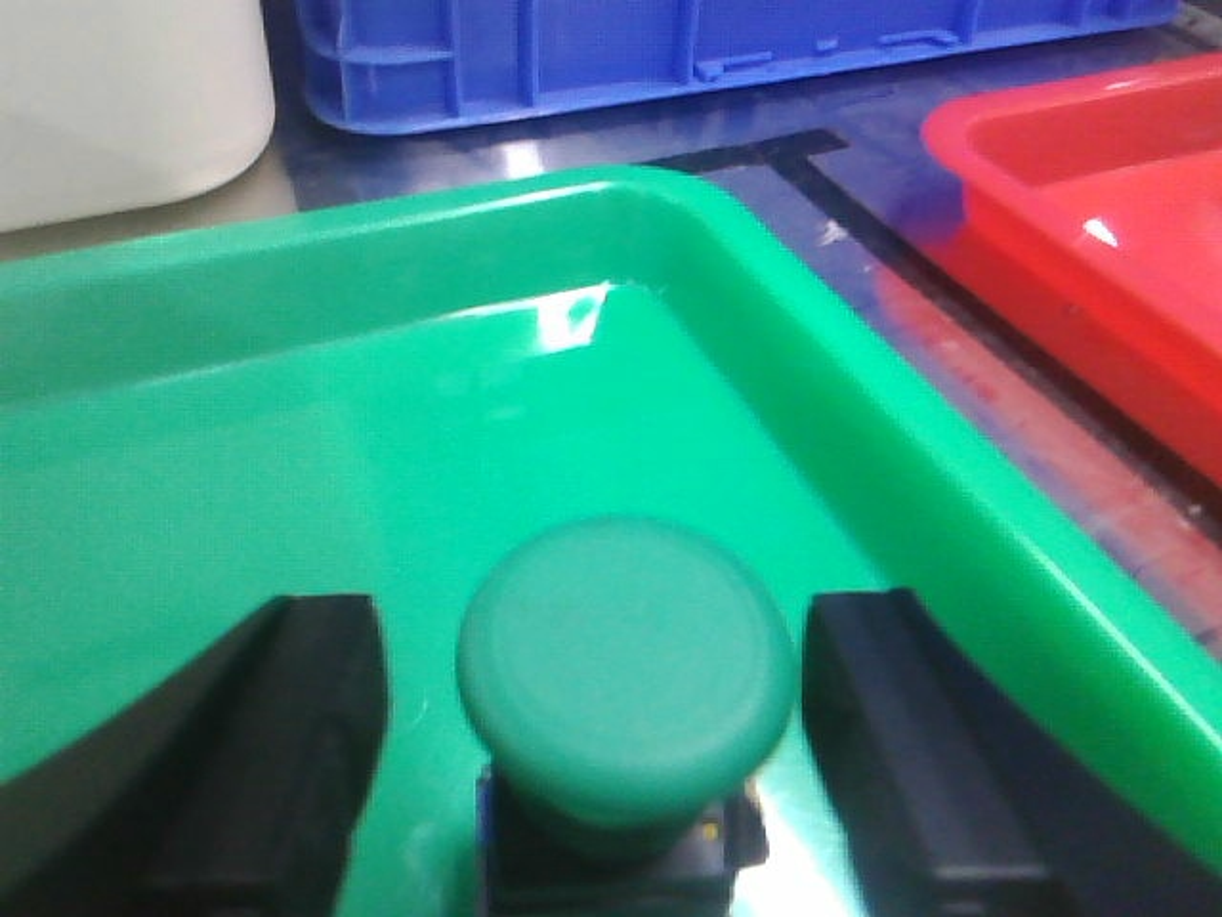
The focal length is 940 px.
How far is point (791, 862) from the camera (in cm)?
16.8
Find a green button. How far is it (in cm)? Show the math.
Position in the image: (625, 658)
Edge pixels: (494, 758), (757, 582)
Apparent size = sqrt((757 - 494)^2 + (758 - 582)^2) = 316 px
True size ≈ 3.8 cm
Depth = focal length * true size / apparent size = 940 * 3.8 / 316 = 11.3 cm
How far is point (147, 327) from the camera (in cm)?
24.7
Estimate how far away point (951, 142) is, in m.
0.304
